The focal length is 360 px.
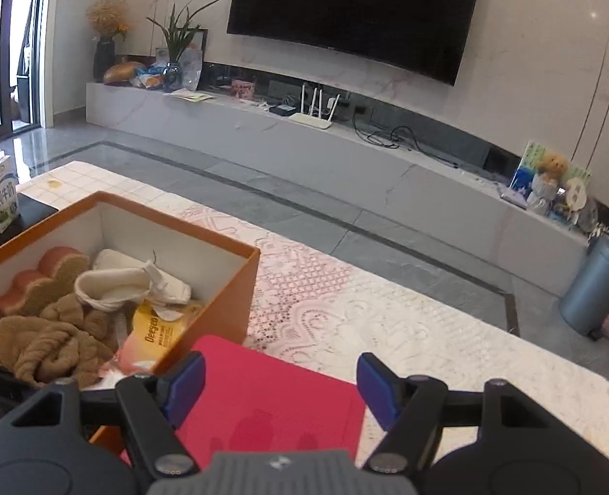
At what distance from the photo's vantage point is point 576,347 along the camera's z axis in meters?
1.147

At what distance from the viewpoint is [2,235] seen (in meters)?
0.397

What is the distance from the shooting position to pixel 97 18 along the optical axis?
1.767m

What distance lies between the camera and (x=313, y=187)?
1.777 m

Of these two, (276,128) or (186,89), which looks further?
(186,89)

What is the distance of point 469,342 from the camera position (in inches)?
17.40

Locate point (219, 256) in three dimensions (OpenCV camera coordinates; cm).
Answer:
(-8.0, 0.8, 33.6)

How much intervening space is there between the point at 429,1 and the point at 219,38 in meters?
1.193

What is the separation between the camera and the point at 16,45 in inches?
70.76

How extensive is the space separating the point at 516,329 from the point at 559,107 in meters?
1.079

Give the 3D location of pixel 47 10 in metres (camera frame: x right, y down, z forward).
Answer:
(-1.667, -1.634, 1.572)

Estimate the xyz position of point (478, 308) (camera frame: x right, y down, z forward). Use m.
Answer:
(0.652, 0.218, 1.234)

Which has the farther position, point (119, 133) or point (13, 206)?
point (119, 133)

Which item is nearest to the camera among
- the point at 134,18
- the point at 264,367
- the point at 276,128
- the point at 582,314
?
the point at 264,367

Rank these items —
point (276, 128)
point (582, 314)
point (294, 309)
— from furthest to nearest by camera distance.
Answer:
1. point (276, 128)
2. point (582, 314)
3. point (294, 309)

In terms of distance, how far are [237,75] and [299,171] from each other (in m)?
0.744

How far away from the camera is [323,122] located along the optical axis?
1.724m

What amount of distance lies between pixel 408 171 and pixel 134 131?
65.82 inches

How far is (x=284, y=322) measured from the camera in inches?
16.12

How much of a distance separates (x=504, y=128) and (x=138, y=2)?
2372mm

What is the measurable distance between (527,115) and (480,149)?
1.028 ft

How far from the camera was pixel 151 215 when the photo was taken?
34.7 centimetres

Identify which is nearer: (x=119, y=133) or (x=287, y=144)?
(x=287, y=144)
